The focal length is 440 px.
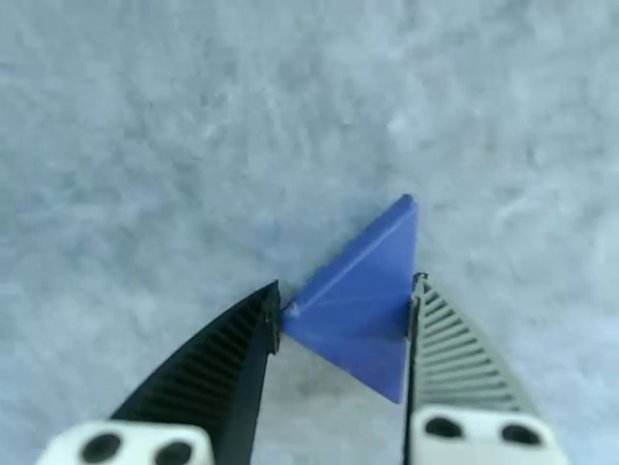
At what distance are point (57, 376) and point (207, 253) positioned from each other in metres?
0.063

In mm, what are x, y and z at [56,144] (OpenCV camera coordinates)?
(-51, -18, 88)

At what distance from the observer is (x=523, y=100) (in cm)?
9.4

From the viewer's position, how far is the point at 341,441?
0.162 m

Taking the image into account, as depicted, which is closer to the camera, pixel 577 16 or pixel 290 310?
pixel 577 16

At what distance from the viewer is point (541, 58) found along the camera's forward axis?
0.291 feet

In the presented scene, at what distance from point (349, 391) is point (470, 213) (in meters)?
0.073

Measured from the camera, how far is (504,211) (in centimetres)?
11.0

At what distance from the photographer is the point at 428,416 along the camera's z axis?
78 millimetres

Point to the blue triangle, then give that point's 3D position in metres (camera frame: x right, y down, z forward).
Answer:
(360,303), at (0.013, 0.018, 0.113)

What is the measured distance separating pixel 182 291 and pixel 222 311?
0.013 metres

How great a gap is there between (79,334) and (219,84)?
79 mm

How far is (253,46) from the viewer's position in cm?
8.2

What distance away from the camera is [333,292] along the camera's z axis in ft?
0.361

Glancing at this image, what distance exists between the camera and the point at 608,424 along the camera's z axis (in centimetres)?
17.7

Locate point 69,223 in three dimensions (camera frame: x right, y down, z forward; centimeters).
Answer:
(-5.4, -0.2, 9.9)

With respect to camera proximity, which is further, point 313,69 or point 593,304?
point 593,304

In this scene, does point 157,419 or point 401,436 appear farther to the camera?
point 401,436
